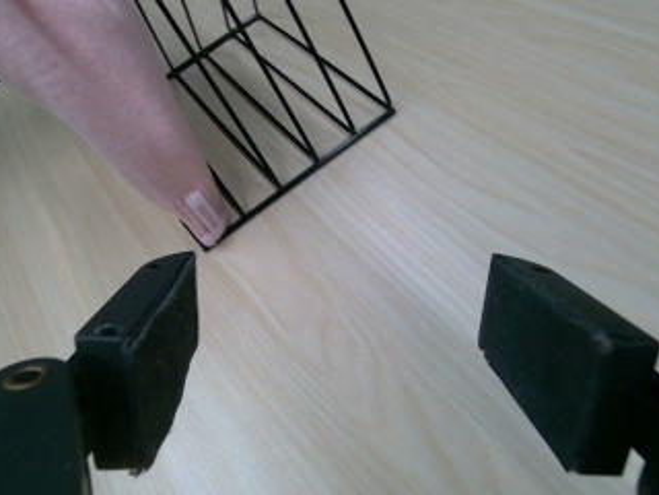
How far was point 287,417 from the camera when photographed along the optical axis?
0.751ft

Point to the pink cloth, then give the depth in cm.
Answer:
[97, 114], 20.2 cm

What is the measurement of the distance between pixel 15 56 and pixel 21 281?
196mm

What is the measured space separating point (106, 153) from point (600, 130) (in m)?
0.278

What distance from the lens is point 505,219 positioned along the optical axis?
25.9 centimetres

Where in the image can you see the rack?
[293, 114]

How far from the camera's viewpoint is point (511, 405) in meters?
0.212

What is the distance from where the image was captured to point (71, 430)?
0.172 feet

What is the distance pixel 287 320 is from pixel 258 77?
21.6cm

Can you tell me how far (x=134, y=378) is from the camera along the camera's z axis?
66 millimetres

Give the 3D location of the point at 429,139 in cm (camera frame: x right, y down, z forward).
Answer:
(6.4, -7.0, 29.7)

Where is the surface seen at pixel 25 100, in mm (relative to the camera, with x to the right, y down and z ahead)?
(-309, -150, 430)

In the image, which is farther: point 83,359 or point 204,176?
point 204,176

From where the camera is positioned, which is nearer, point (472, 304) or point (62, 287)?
point (472, 304)

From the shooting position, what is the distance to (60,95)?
7.52 inches

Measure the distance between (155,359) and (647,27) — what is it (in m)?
0.365

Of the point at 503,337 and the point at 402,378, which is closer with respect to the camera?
the point at 503,337

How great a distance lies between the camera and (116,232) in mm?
316

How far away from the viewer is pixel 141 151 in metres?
0.220
